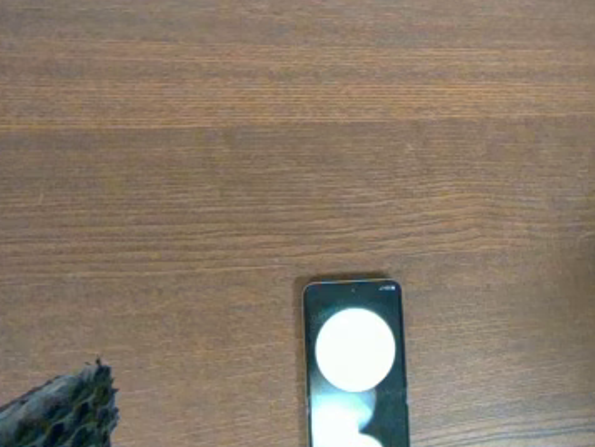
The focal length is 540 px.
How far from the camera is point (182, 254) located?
0.388 m

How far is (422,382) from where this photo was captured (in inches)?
15.17

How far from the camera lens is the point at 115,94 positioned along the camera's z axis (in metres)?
0.401

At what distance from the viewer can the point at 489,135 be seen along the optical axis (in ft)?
1.371

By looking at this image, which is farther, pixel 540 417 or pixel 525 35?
pixel 525 35

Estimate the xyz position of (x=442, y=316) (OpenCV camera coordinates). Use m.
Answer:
(0.108, 0.069, 0.394)

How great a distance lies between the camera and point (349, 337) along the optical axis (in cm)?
38.1

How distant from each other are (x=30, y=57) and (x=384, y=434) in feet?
1.175

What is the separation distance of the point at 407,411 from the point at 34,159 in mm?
308

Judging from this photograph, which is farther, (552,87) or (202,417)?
(552,87)

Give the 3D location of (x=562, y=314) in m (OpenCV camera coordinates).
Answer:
(0.207, 0.072, 0.400)

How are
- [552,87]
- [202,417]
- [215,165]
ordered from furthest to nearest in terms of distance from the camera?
[552,87], [215,165], [202,417]

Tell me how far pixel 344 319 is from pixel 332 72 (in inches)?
7.35

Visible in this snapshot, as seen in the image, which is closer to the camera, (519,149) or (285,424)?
(285,424)

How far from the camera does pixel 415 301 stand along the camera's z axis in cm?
39.4

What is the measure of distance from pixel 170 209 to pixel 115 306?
7.3 centimetres

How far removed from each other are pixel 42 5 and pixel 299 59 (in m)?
0.183

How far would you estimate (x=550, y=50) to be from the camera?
433 mm

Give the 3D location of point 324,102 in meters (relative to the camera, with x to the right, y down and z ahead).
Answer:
(0.021, -0.092, 0.412)

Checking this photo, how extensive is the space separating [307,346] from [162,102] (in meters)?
0.201

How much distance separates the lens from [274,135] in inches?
15.94

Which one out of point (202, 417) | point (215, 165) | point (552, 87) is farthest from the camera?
point (552, 87)

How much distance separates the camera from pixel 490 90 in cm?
42.4
